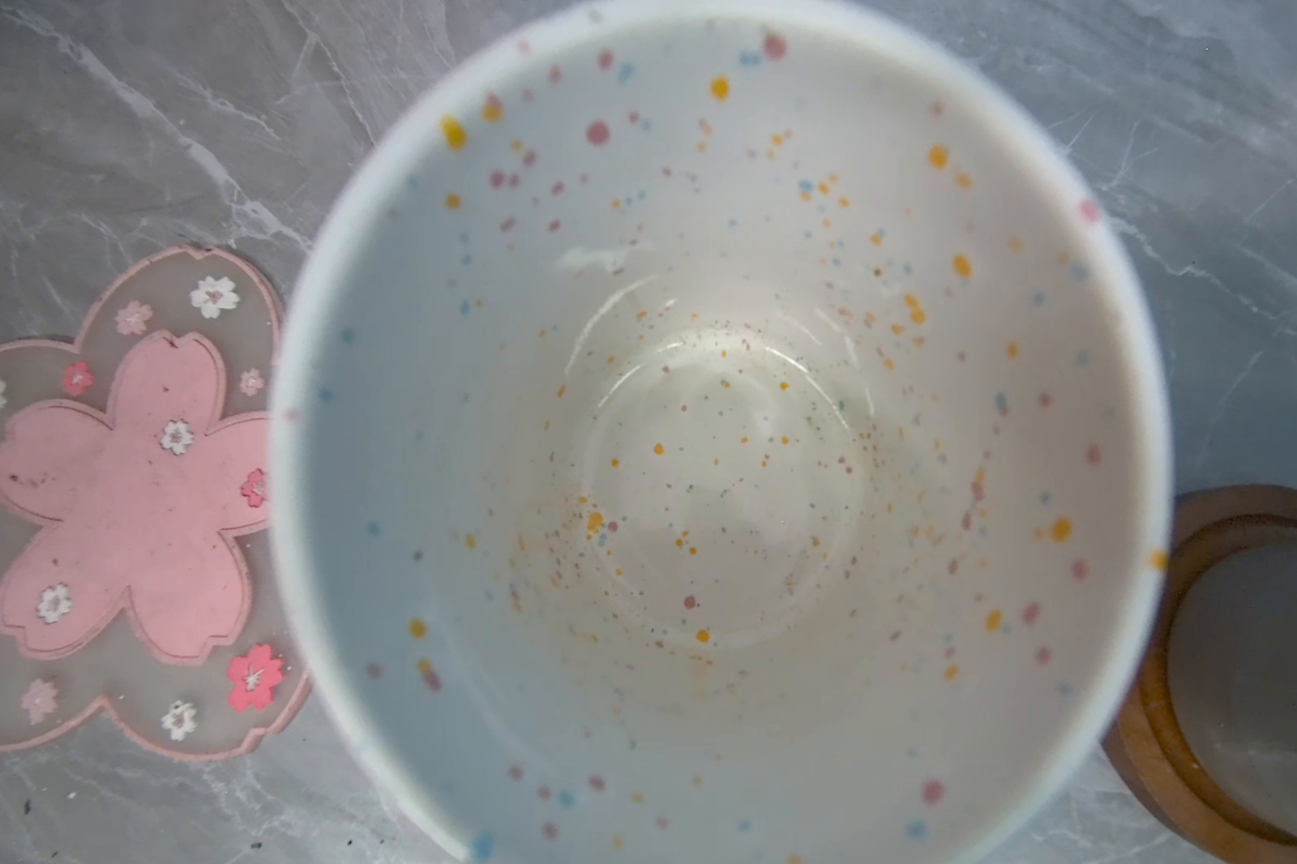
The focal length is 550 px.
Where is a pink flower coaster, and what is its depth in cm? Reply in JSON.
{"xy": [118, 477], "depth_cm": 17.5}
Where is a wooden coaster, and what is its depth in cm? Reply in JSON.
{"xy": [1237, 518], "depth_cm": 17.2}
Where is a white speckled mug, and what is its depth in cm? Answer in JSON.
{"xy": [723, 420], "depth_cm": 14.5}
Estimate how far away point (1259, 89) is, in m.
0.211
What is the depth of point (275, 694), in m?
0.167
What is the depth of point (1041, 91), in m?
0.208
